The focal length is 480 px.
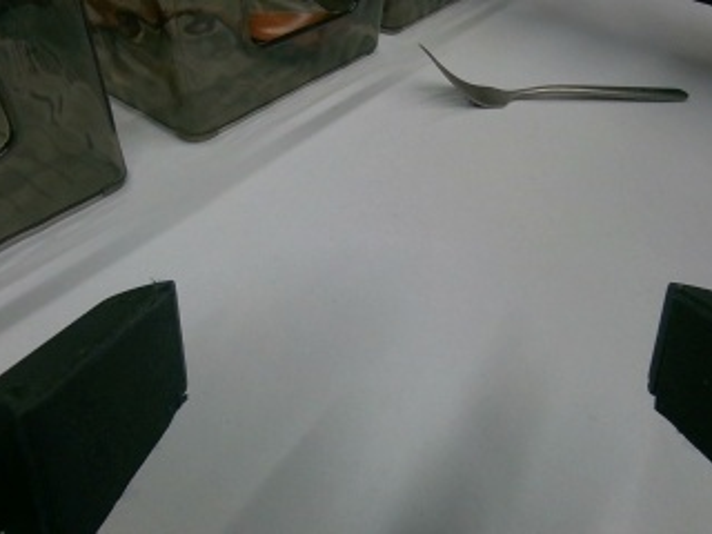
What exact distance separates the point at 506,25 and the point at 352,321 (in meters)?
0.298

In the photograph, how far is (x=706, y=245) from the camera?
21.0 cm

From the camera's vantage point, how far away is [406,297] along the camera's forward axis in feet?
0.566

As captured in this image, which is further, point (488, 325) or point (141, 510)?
point (488, 325)

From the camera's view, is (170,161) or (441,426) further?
(170,161)

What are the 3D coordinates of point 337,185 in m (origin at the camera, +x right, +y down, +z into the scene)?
(-0.008, -0.035, 0.210)

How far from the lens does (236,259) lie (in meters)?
0.176

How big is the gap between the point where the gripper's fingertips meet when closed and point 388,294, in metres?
0.059

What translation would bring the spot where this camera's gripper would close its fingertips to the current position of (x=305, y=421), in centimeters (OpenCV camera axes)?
(-2.8, 3.7, 2.5)

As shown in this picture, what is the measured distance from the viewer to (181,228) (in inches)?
7.21

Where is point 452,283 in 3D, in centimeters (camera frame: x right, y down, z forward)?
(3.6, 0.6, 17.9)

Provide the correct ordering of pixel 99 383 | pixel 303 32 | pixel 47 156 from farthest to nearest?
pixel 303 32 → pixel 47 156 → pixel 99 383

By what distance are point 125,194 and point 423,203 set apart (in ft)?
0.395

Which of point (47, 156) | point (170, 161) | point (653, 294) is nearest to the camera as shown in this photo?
point (47, 156)

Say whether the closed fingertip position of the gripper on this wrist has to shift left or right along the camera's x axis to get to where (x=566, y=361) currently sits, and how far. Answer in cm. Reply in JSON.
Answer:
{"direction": "right", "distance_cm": 5.8}

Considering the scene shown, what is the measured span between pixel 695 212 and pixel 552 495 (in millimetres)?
170

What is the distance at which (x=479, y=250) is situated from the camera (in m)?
0.193

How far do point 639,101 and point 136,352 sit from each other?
330 millimetres

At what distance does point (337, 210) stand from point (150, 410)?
13.3cm

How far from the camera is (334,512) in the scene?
12.3 cm

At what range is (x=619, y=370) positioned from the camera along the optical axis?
161 millimetres

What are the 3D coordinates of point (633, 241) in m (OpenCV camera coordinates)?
(0.122, -0.011, 0.207)

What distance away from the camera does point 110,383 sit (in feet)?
0.222

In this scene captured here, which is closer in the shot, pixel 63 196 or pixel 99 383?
pixel 99 383

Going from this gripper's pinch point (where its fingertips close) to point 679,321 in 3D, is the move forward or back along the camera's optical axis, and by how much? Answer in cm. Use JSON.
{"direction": "back", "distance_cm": 3.8}

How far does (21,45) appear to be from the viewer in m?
0.140

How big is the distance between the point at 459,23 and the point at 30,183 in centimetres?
29.9
